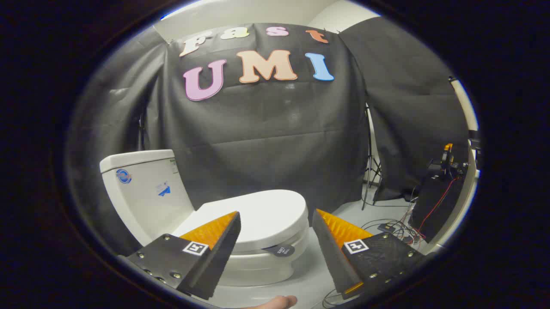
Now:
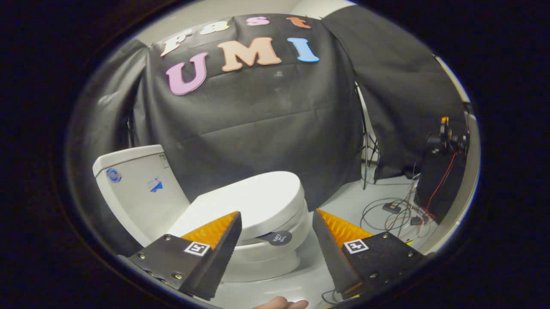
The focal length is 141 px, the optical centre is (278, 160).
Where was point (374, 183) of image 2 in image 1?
[373, 204]
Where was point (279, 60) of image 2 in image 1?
[295, 76]
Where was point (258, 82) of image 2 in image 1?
[274, 98]
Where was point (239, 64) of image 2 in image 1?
[257, 77]
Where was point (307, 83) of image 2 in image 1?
[320, 103]
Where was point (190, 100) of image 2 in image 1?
[205, 107]
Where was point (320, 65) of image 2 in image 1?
[334, 85]
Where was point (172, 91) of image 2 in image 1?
[188, 96]
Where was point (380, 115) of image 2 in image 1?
[387, 139]
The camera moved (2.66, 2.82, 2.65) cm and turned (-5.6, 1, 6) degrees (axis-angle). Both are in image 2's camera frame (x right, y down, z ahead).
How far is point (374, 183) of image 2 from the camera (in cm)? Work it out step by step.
In image 1: (373, 204)
Lens distortion: too large to triangulate
Estimated depth ≈ 94.4 cm
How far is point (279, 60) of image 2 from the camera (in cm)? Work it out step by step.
In image 1: (295, 76)
Lens distortion: too large to triangulate
Estimated depth ≈ 66.1 cm
